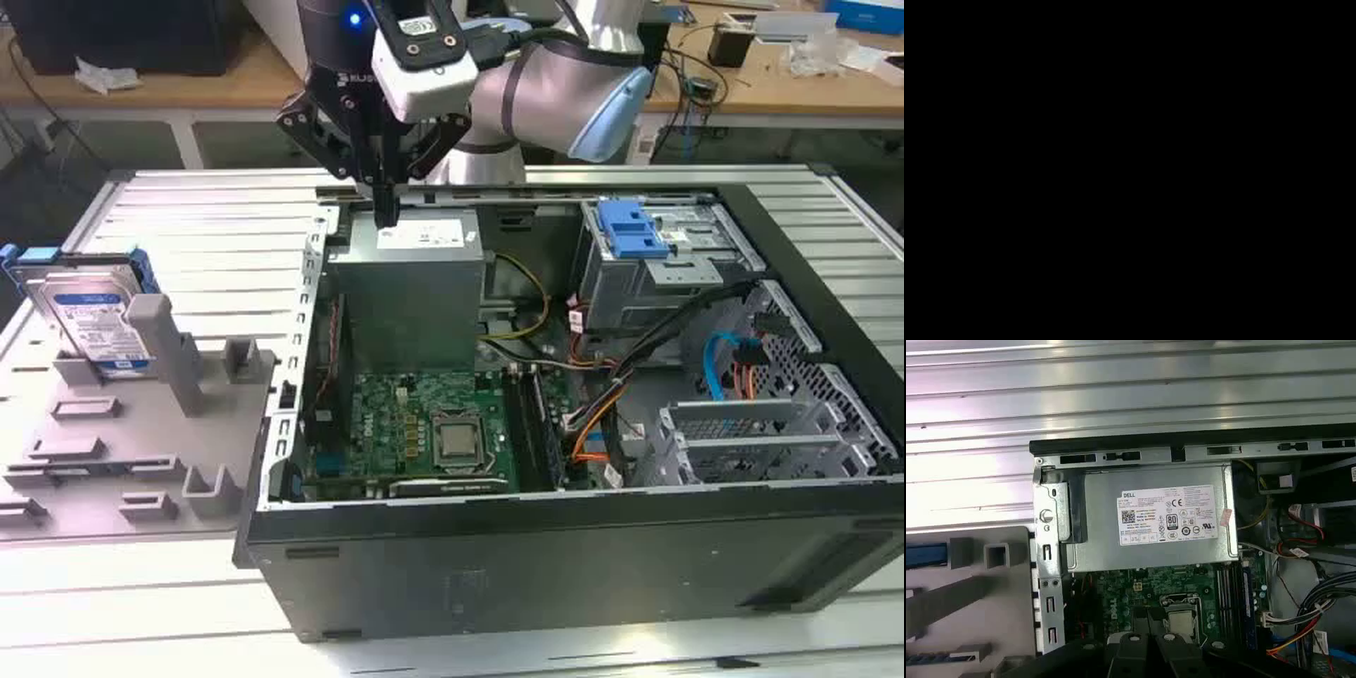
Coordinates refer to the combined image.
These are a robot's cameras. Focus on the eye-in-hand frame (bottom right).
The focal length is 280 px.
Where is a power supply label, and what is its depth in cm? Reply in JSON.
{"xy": [1167, 515], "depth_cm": 22.0}
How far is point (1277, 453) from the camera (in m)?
0.215
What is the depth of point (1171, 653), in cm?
10.2
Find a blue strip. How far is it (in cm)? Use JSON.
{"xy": [927, 554], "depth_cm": 29.9}
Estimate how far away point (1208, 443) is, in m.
0.212
